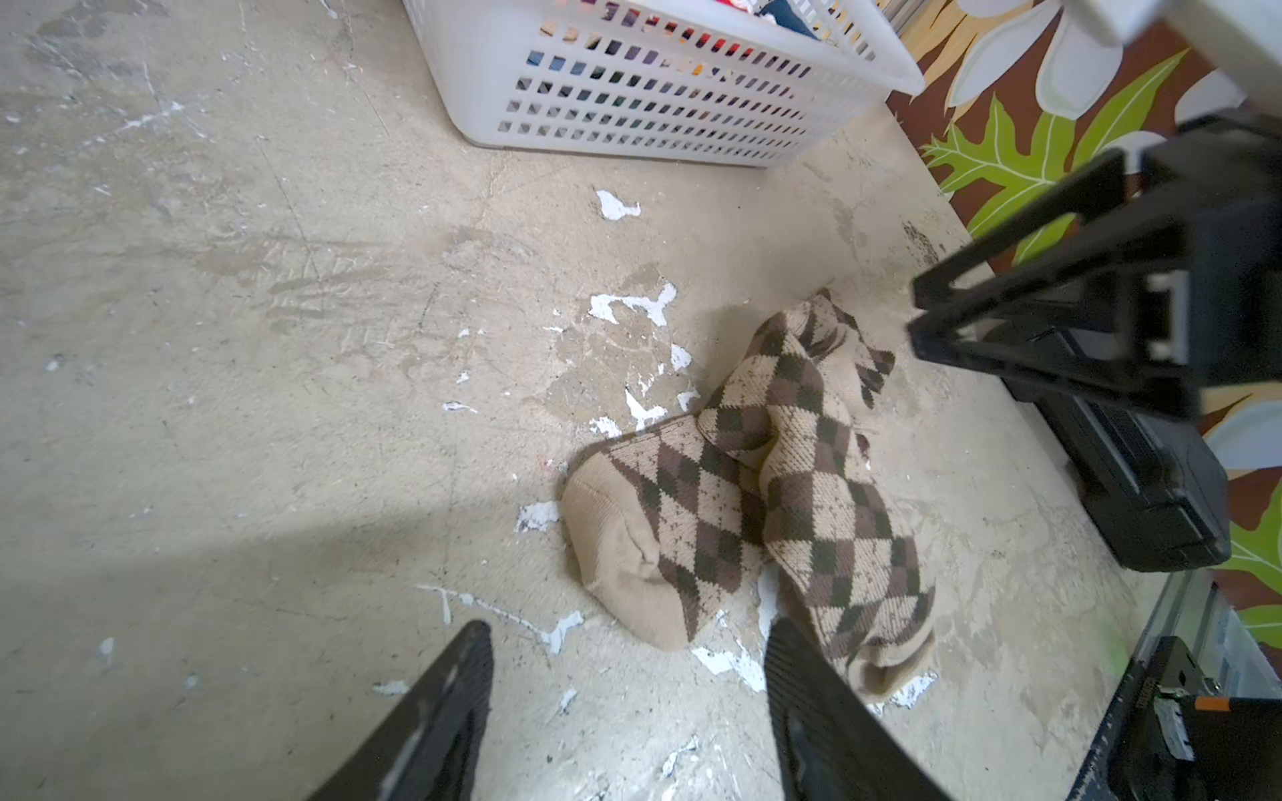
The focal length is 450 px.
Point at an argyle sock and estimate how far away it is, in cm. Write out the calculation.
Pixel: (661, 504)
Edge pixels: (593, 455), (734, 591)
Apparent size = √((734 - 593)² + (591 - 455)²) = 196 px
True size ≈ 8.0 cm
Distance from the camera = focal length × true size / apparent size = 450 × 8.0 / 196 = 18.4 cm
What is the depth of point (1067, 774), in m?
0.260
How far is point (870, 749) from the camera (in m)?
0.063
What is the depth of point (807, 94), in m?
0.281
